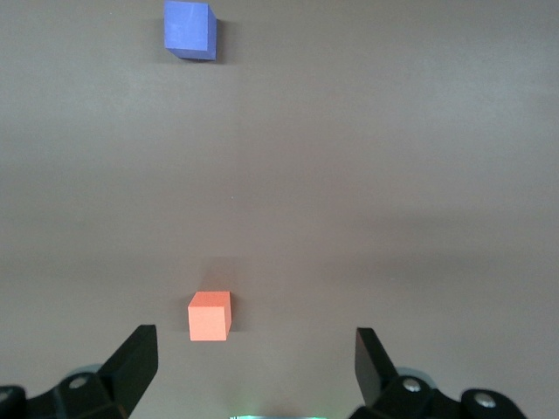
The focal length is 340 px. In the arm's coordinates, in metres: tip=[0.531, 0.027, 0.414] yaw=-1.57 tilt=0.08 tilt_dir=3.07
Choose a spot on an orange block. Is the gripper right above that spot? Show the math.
Orange block: pixel (210, 305)
Going straight down, the gripper lands at: (274, 199)
Offset right in the picture ≈ -0.107 m
Offset up in the picture ≈ -0.171 m
Picture right, in the arm's axes = (cos(yaw), sin(yaw)) = (cos(-1.57), sin(-1.57)) = (0.001, -1.000)
Picture up, in the arm's axes = (-sin(yaw), cos(yaw)) = (1.000, 0.001)
Move = offset right * picture right + offset up * picture up = -0.107 * (0.001, -1.000) + (-0.171) * (1.000, 0.001) = (-0.171, 0.107) m
New position = tip + move = (0.531, 0.027) + (-0.171, 0.107) = (0.360, 0.134) m
Length of the move = sqrt((-0.171)^2 + 0.107^2) = 0.202 m
Lined up (within 0.02 m)? 0.202 >= 0.02, so no
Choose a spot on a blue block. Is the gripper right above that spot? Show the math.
Blue block: pixel (190, 22)
Going straight down, the gripper lands at: (274, 199)
Offset right in the picture ≈ -0.109 m
Offset up in the picture ≈ 0.257 m
Picture right, in the arm's axes = (cos(yaw), sin(yaw)) = (cos(-1.57), sin(-1.57)) = (0.001, -1.000)
Picture up, in the arm's axes = (-sin(yaw), cos(yaw)) = (1.000, 0.001)
Move = offset right * picture right + offset up * picture up = -0.109 * (0.001, -1.000) + 0.257 * (1.000, 0.001) = (0.257, 0.109) m
New position = tip + move = (0.531, 0.027) + (0.257, 0.109) = (0.788, 0.136) m
Length of the move = sqrt(0.257^2 + 0.109^2) = 0.279 m
Lined up (within 0.02 m)? 0.279 >= 0.02, so no
